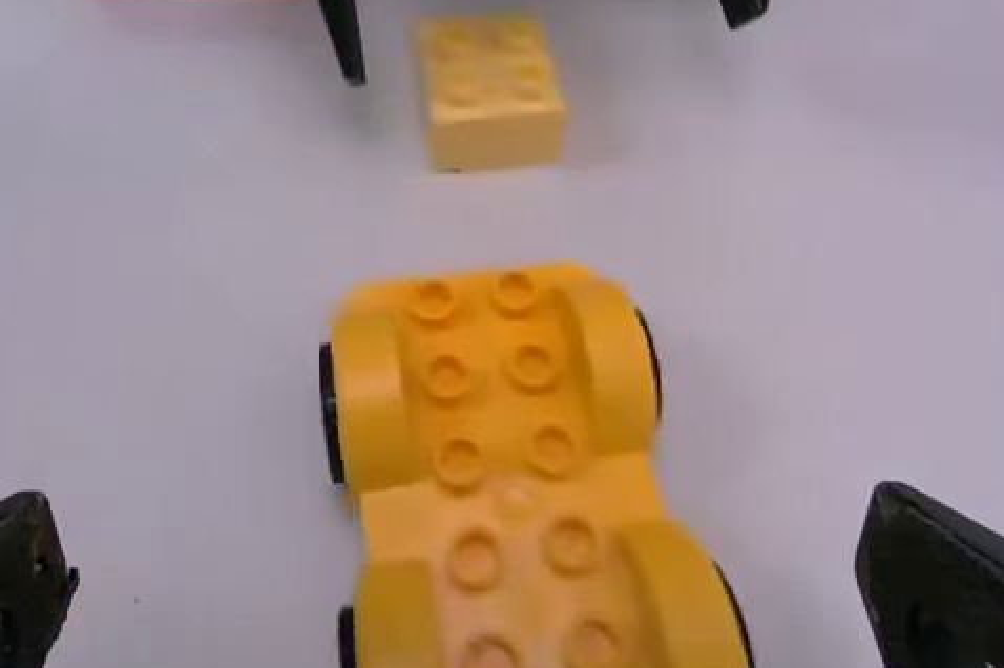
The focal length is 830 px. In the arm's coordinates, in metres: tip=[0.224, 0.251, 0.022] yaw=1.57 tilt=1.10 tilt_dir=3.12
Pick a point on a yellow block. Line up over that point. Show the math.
Yellow block: pixel (534, 597)
Where the gripper would land: (455, 613)
Gap right in the picture: about 0.012 m
Gap up in the picture: about 0.003 m
Picture right, in the arm's axes = (cos(yaw), sin(yaw)) = (cos(1.57), sin(1.57)) = (0.001, 1.000)
Picture up, in the arm's axes = (-sin(yaw), cos(yaw)) = (-1.000, 0.001)
Move = gap right * picture right + gap up * picture up = 0.012 * (0.001, 1.000) + 0.003 * (-1.000, 0.001) = (-0.003, 0.012) m
New position = tip + move = (0.224, 0.251) + (-0.003, 0.012) = (0.221, 0.263) m
Length of the move = sqrt((-0.003)^2 + 0.012^2) = 0.012 m
Lined up before moving (within 0.02 m)? 0.012 < 0.02, so yes
